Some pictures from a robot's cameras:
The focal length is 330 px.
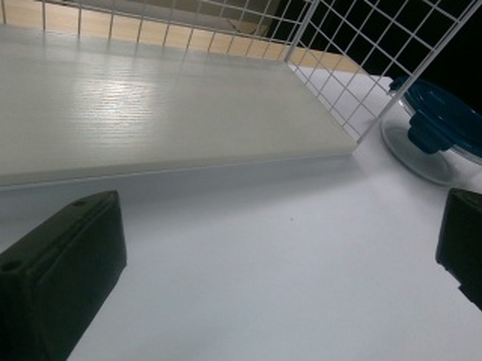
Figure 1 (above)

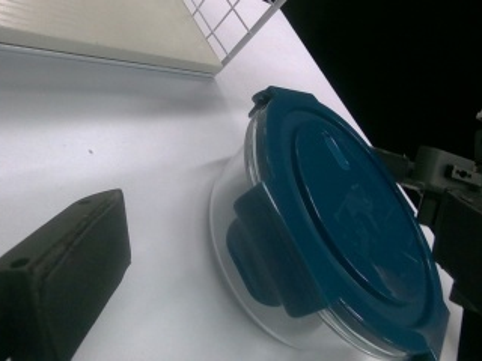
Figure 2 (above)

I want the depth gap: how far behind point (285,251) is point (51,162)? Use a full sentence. Taking point (285,251) as the reference, point (51,162) is farther away by 3.6 cm.
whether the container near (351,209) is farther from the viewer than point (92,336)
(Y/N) Y.
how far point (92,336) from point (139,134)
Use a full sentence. Point (92,336) and point (139,134) sit about 10.6 cm from each other.
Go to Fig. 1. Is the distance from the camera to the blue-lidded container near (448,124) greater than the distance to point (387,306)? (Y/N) Y.
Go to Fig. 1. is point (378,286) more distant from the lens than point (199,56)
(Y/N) N.
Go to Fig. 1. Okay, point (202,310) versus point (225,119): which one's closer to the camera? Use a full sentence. Of point (202,310) and point (225,119), the camera is closer to point (202,310).
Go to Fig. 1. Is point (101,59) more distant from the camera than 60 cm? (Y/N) N.
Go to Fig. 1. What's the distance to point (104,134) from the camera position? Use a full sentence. In camera coordinates, point (104,134) has a depth of 22.0 cm.
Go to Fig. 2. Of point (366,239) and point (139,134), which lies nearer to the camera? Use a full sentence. Of point (366,239) and point (139,134), the camera is closer to point (366,239).
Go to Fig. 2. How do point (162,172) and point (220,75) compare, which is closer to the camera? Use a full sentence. The nearer to the camera, of point (162,172) and point (220,75), is point (162,172).
